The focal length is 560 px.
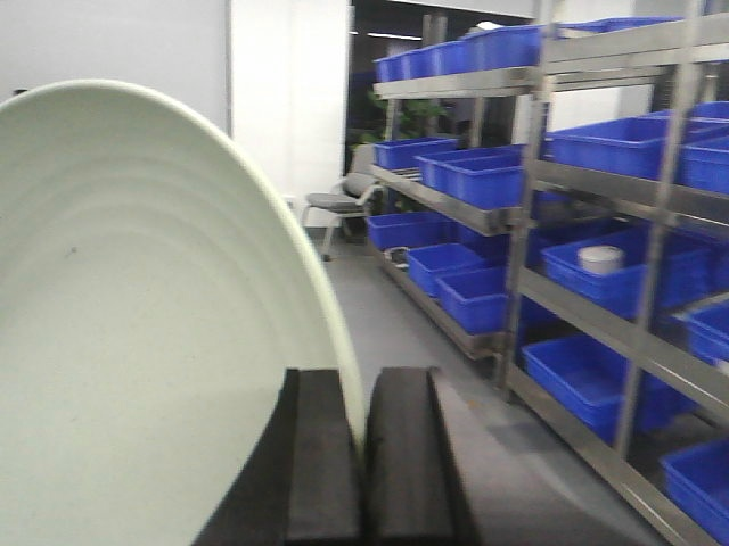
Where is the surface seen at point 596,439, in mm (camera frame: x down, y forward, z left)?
(590, 1804, -738)

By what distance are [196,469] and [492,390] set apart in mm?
2240

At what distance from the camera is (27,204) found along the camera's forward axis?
0.588ft

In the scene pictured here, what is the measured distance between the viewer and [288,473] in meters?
0.081

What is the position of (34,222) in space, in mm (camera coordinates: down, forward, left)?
(-10, 180, 104)

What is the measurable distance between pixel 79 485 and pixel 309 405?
0.110 m

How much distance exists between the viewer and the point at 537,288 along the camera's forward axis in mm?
2037

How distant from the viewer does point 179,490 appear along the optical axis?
0.154 metres

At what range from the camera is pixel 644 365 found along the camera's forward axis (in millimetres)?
1566

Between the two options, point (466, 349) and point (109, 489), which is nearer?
point (109, 489)

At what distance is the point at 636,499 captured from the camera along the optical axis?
5.442 feet

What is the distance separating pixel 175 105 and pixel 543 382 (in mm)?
2072

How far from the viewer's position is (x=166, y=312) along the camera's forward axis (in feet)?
0.544

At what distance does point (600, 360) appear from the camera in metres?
2.169

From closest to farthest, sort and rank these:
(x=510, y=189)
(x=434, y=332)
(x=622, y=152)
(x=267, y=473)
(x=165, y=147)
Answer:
(x=267, y=473)
(x=165, y=147)
(x=622, y=152)
(x=510, y=189)
(x=434, y=332)

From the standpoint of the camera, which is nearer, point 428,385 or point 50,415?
point 428,385

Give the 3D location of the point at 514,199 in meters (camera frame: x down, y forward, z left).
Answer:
(-0.220, 2.254, -0.601)

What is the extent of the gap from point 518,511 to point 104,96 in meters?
0.144

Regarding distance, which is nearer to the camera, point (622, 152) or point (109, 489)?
point (109, 489)

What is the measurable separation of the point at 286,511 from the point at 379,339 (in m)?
2.649

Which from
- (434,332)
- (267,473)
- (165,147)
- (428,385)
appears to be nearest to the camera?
(267,473)

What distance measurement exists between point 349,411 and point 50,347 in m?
0.127

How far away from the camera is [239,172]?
0.133 metres
